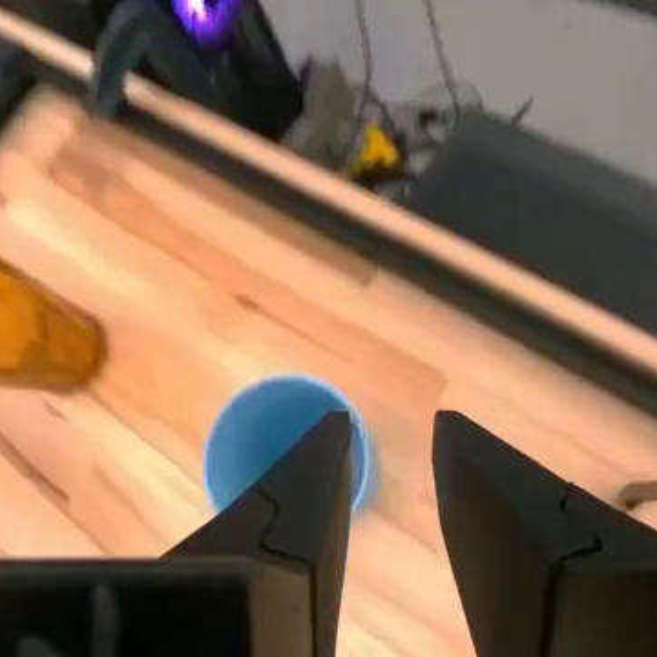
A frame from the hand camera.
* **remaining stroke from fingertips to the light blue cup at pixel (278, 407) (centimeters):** 16.7
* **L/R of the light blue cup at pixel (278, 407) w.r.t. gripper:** left
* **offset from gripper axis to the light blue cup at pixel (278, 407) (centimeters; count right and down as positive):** -4.4, 8.2
